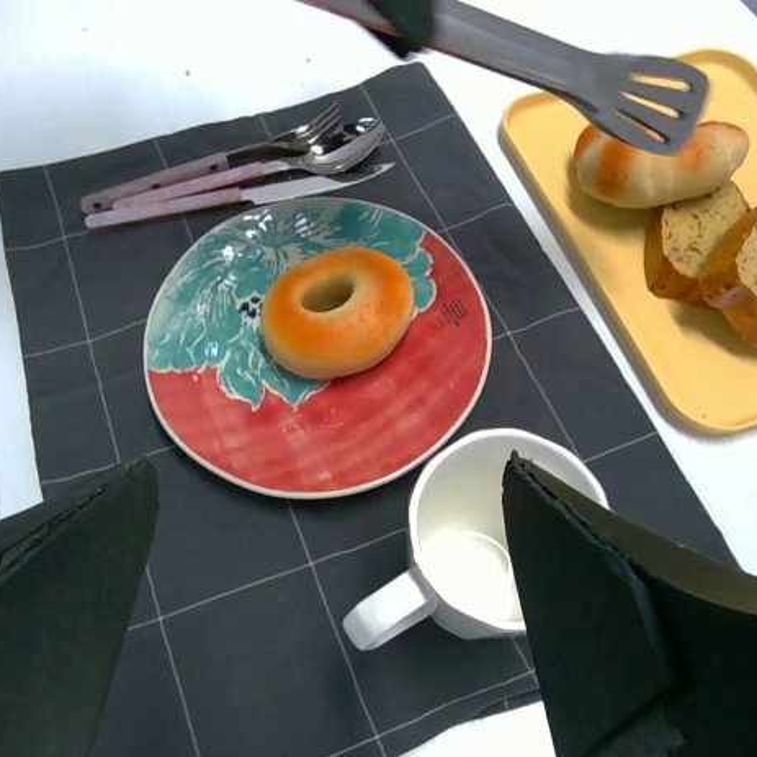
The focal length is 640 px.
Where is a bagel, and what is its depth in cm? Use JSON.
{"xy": [340, 309], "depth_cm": 38.4}
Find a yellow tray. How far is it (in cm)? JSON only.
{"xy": [713, 380], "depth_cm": 40.8}
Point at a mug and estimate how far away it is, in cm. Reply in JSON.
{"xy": [460, 584], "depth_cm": 27.6}
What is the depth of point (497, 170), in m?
0.491
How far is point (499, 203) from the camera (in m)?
0.472
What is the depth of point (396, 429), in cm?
38.3
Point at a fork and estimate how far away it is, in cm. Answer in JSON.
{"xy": [293, 143], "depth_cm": 48.7}
